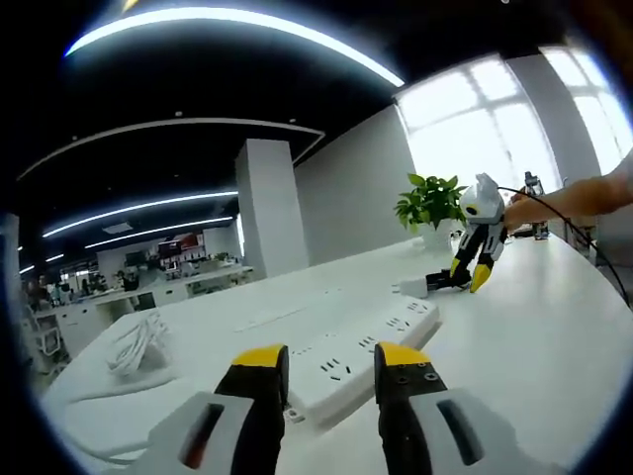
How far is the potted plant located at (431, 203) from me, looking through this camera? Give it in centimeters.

80.3 centimetres

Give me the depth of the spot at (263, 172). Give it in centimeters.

282.8 centimetres

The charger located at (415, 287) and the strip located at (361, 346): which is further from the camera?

The charger

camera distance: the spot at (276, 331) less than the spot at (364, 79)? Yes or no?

Yes

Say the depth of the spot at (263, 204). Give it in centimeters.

279.8 centimetres

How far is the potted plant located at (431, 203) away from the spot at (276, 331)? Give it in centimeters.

79.5 centimetres

